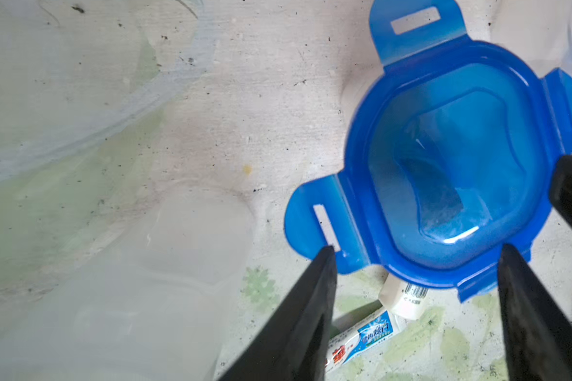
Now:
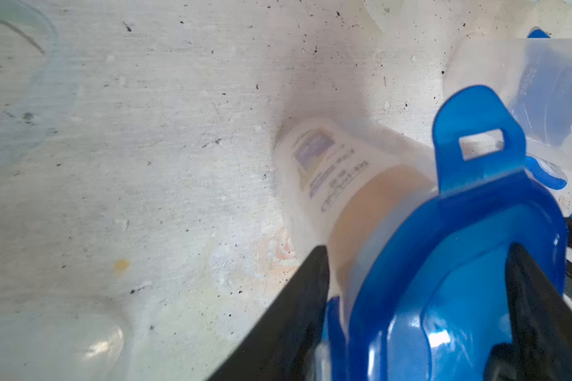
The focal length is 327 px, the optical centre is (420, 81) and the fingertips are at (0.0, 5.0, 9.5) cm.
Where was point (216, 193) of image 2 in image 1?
[306, 122]
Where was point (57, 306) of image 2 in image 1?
[211, 192]
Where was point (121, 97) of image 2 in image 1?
[241, 47]
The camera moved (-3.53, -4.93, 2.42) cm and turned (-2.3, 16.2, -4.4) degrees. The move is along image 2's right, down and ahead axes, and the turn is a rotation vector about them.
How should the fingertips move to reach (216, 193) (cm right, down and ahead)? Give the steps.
In image 1: (306, 122)
Lens distortion: small
With the camera's turn undone = (306, 122) rotated by (2.3, -16.2, 4.4) degrees = (185, 100)
Disparity in y = 100 - 193 = -93 px
Pixels from centre = 100 - 81 = 19 px
Depth = (focal length × move down - pixels from centre × move ahead) / disparity = (327 × (-4.93) - 19 × 2.42) / (-93) = (-1612.11 - 45.98) / (-93) = -1658.09 / (-93) = 17.8 cm
Right of the camera ≈ -11.1 cm
Down from the camera ≈ 5.7 cm
From the fingertips = (right, down, depth) - fingertips = (-11.1, 5.7, 17.8) - (0.0, 5.0, 9.5) = (-11.1, 0.7, 8.3) cm
Between the fingers? no
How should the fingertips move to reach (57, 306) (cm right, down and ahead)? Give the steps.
In image 1: (211, 192)
Lens distortion: small
With the camera's turn undone = (211, 192) rotated by (2.3, -16.2, 4.4) degrees = (41, 182)
Disparity in y = 182 - 306 = -124 px
Pixels from centre = 182 - 81 = 101 px
Depth = (focal length × move down - pixels from centre × move ahead) / disparity = (327 × (-4.93) - 101 × 2.42) / (-124) = (-1612.11 - 244.42) / (-124) = -1856.53 / (-124) = 15.0 cm
Right of the camera ≈ -16.7 cm
Down from the camera ≈ 9.8 cm
From the fingertips = (right, down, depth) - fingertips = (-16.7, 9.8, 15.0) - (0.0, 5.0, 9.5) = (-16.7, 4.8, 5.5) cm
Between the fingers? no
